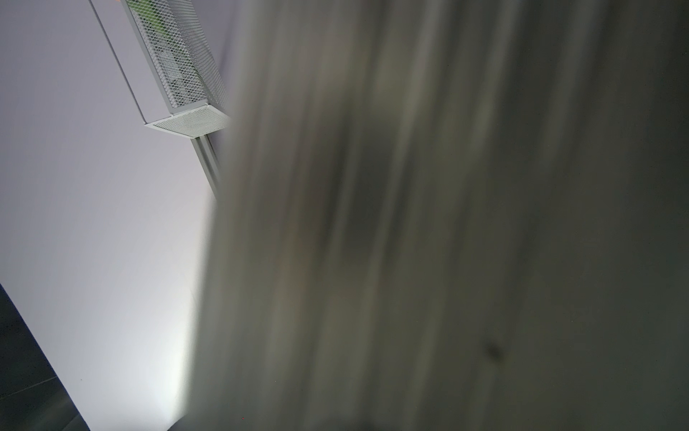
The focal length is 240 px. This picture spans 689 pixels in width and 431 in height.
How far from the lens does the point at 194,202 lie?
0.545m

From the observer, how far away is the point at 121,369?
0.592 meters

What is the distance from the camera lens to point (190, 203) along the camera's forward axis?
1.786 feet

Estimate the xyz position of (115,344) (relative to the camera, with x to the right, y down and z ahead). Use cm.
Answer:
(-55.5, 30.5, 58.2)

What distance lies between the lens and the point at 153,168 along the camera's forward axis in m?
0.529

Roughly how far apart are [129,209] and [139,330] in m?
0.273

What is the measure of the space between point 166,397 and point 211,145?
0.598 meters

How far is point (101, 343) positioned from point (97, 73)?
57.1 cm

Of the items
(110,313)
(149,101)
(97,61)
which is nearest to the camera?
(149,101)

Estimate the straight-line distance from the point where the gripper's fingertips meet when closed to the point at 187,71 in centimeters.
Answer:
44.7

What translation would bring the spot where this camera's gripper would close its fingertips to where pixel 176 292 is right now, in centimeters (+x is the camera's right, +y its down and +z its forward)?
(-40.1, 13.1, 47.5)

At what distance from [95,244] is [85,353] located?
26.3 centimetres

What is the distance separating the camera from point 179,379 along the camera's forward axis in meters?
0.601

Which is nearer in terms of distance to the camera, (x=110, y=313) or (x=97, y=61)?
(x=97, y=61)

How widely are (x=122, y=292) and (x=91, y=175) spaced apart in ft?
0.832

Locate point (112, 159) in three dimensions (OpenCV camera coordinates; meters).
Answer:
(-0.503, -0.101, 0.518)

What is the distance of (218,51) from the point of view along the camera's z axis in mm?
505

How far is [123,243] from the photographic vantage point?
0.547 metres

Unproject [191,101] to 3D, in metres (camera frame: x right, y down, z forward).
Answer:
(-0.240, -0.157, 0.375)

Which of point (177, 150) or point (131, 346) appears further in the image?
point (131, 346)

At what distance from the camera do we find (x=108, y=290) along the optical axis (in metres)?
0.560

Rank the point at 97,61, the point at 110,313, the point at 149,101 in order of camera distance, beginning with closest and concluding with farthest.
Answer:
the point at 149,101
the point at 97,61
the point at 110,313

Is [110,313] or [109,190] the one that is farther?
[110,313]

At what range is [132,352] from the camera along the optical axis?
1.922 feet

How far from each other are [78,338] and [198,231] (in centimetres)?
38.6

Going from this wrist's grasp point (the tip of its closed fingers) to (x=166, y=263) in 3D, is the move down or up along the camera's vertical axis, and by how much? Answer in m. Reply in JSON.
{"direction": "down", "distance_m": 0.065}
